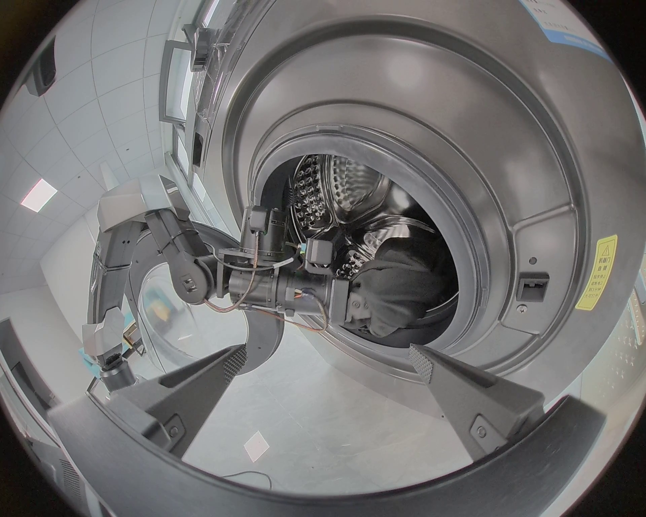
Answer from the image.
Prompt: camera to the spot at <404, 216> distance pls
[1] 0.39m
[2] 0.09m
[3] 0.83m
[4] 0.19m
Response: [1]

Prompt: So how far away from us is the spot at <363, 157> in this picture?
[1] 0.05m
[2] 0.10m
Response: [2]

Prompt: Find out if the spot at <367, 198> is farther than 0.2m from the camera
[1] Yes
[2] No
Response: [1]

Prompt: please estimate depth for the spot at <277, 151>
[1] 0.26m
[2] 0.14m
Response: [2]

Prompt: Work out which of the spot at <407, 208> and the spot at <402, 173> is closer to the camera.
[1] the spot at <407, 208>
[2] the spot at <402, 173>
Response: [2]

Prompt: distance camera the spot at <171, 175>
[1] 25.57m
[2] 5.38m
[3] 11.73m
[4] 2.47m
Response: [4]

